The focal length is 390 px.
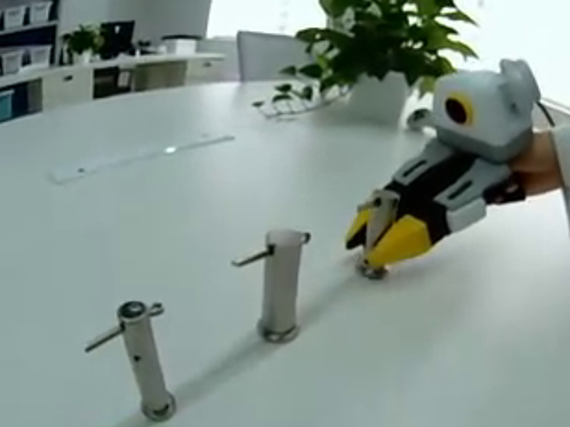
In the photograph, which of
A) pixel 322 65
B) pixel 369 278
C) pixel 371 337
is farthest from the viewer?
pixel 322 65

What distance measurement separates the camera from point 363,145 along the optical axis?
0.678 meters

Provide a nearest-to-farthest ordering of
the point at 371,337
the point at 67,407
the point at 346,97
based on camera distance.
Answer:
the point at 67,407 < the point at 371,337 < the point at 346,97

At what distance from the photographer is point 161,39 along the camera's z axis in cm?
373.4

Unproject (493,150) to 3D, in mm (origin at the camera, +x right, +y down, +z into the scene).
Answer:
(154, -53, 266)

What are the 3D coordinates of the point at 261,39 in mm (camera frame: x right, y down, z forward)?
(-116, -685, 1441)

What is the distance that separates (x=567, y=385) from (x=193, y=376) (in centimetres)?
23.9

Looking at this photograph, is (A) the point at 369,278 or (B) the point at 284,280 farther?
(A) the point at 369,278

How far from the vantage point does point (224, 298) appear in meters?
0.261

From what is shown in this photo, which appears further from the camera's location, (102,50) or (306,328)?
(102,50)

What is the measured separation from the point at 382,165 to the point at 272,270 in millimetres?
407

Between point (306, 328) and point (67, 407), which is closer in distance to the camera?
point (67, 407)

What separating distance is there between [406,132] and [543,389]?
729mm

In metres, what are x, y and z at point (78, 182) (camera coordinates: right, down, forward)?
(-0.258, -0.048, 0.440)

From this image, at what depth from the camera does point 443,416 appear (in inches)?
6.92

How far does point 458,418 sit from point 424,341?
6.4 centimetres

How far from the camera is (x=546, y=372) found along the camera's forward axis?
20.3 centimetres

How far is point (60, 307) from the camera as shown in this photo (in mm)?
236

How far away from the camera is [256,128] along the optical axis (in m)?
0.708

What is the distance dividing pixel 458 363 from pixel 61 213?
385mm

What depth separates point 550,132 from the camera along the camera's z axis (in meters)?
0.277

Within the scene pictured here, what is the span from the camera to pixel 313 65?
2.725 ft

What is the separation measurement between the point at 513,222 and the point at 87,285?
471 millimetres
